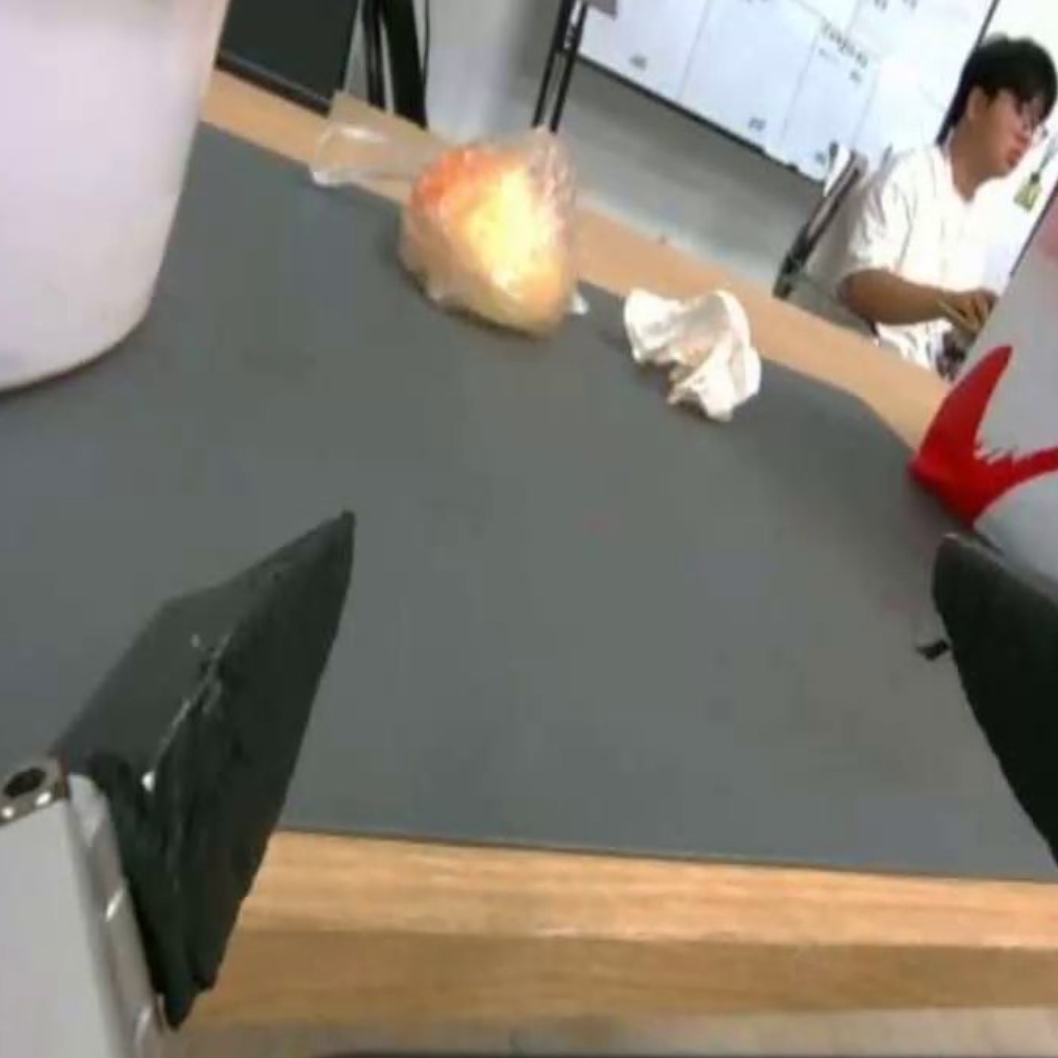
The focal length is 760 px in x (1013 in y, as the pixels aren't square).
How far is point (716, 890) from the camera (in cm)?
18.6
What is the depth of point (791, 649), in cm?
28.3
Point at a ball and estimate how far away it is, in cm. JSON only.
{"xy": [491, 233], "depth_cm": 36.8}
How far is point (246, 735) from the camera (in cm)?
9.2
